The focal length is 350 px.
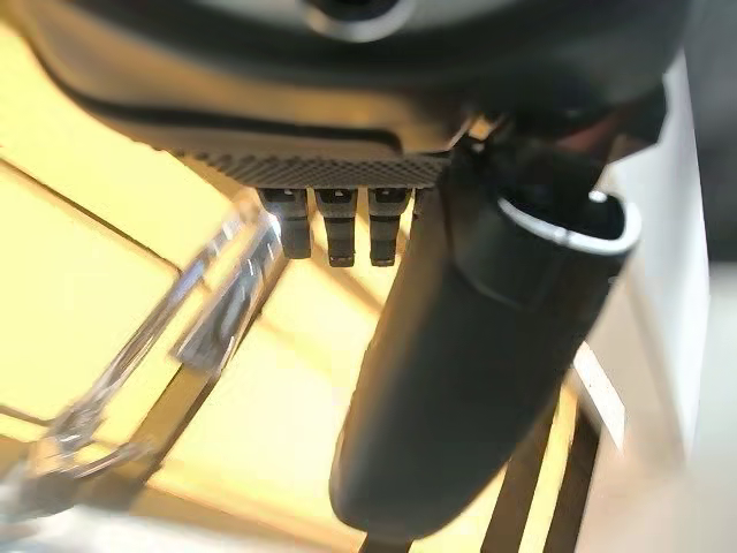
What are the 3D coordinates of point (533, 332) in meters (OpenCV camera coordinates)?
(0.027, 0.007, 0.062)

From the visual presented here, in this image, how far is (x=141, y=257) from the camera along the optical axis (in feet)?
1.487

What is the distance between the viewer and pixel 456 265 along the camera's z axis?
0.198ft

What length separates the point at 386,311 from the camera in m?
0.080

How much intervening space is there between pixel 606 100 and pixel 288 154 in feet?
0.169

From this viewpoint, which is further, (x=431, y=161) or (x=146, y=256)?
(x=146, y=256)

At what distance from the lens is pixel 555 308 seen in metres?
0.059

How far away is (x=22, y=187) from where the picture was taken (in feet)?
1.293

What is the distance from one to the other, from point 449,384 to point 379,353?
0.018m

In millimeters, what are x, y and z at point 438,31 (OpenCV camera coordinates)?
(7, -31, 42)

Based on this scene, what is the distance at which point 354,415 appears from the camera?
0.093 metres

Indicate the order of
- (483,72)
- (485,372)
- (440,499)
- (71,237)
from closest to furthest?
(483,72), (485,372), (440,499), (71,237)

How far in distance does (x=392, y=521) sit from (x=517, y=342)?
0.221ft

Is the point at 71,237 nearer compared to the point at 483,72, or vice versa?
the point at 483,72

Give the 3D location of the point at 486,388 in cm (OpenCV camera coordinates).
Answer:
(2.1, 1.9, 7.0)

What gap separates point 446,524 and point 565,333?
0.221 feet

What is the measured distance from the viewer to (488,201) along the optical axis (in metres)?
0.055

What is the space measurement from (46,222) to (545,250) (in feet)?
1.819

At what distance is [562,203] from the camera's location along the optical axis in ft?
0.188

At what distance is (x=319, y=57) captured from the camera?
0.143ft

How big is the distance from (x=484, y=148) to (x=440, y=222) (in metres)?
0.014

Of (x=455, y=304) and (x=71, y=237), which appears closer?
(x=455, y=304)

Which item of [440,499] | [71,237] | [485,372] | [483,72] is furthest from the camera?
[71,237]
